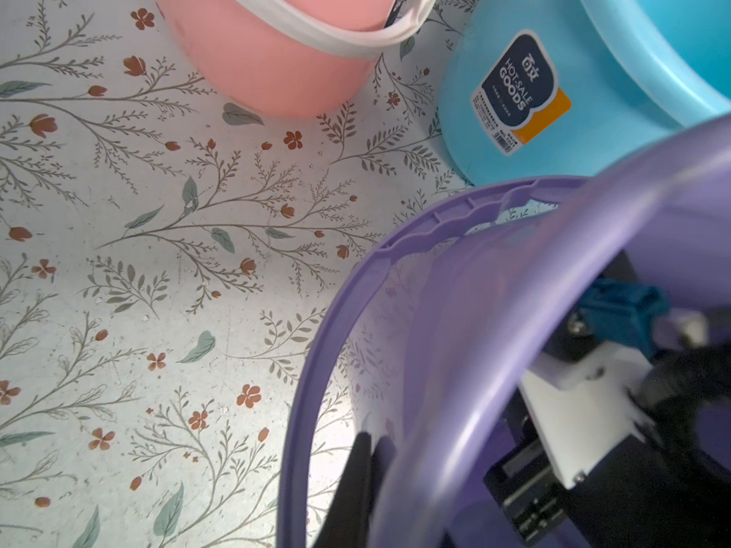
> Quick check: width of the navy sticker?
0.044 m or so.
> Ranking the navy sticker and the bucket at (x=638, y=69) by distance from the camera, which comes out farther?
The more distant is the navy sticker.
